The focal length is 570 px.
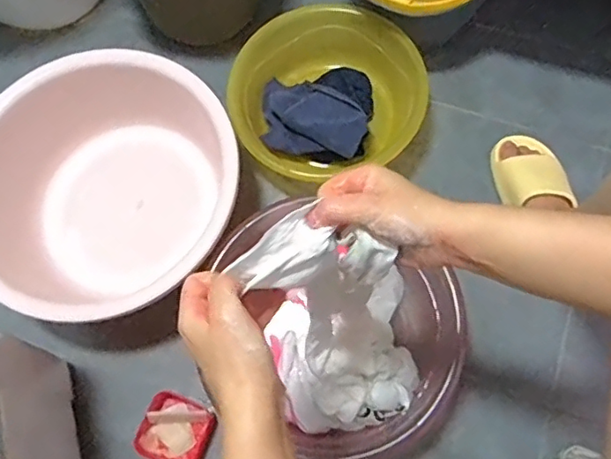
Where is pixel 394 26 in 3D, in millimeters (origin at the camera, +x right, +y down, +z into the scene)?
(136, -309, 855)

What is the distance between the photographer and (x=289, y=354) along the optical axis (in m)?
0.753

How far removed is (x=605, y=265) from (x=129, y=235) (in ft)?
2.371

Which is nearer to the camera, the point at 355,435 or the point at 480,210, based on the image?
the point at 480,210

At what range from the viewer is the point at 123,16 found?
1.001 m

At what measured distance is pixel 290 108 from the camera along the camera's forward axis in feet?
2.830

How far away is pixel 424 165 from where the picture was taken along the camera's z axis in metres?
0.909

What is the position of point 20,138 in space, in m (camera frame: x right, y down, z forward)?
(-0.418, -0.135, 0.843)

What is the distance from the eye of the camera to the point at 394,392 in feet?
2.391

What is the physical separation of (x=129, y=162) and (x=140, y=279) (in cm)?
18.6

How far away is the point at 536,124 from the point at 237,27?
53.3 centimetres

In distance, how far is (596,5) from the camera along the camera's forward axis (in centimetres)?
86.5

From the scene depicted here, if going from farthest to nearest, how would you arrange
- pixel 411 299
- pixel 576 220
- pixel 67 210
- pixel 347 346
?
pixel 67 210 > pixel 411 299 > pixel 347 346 > pixel 576 220

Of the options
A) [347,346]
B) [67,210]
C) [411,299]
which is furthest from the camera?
[67,210]

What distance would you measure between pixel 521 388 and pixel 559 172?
0.323 meters

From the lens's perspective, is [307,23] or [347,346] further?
[307,23]

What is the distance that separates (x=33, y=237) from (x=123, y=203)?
5.42 inches

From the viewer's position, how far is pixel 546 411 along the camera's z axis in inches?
31.12

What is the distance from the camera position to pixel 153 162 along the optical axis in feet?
3.020

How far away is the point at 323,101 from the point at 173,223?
31.3 cm

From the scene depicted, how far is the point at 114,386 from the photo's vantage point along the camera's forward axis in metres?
0.851

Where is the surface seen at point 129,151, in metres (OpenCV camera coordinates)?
(-0.281, -0.125, 0.911)

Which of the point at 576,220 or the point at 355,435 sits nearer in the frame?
the point at 576,220
